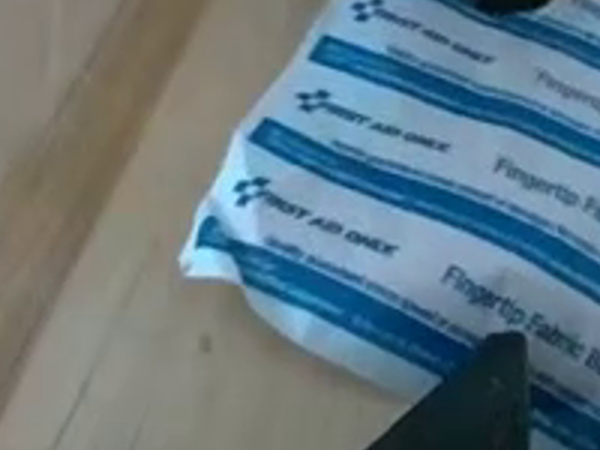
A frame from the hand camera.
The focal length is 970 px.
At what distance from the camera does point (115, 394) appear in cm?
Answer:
10.6 cm
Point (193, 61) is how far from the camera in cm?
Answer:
12.2 cm
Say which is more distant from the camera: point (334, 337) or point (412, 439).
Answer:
Point (334, 337)
